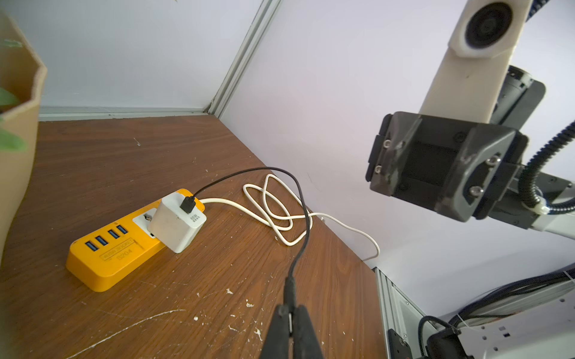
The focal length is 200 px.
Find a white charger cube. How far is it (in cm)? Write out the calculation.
Location: (174, 226)
Opposite edges: (158, 207), (194, 236)
Span in pixels = sqrt((194 - 158)**2 + (236 - 207)**2) = 46 px
Actual span ~ 5.1 cm
Depth = focal length * actual span / span in pixels = 200 * 5.1 / 46 = 22.2 cm
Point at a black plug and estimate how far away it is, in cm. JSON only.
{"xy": [188, 203], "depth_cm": 23.5}
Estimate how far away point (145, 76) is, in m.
0.394
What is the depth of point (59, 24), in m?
0.254
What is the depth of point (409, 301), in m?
0.668
